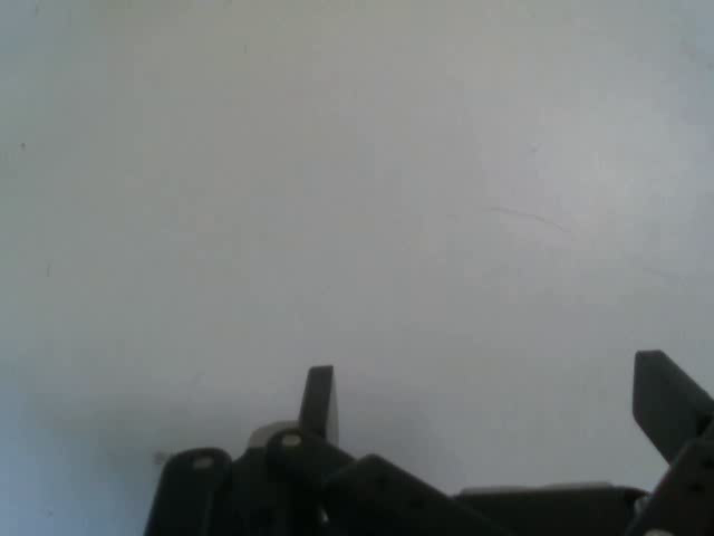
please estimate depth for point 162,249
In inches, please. 12.8
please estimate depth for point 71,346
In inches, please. 12.7
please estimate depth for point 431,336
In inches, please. 12.8
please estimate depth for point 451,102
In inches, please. 13.0
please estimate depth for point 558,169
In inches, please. 13.0
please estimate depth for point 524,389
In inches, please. 12.8
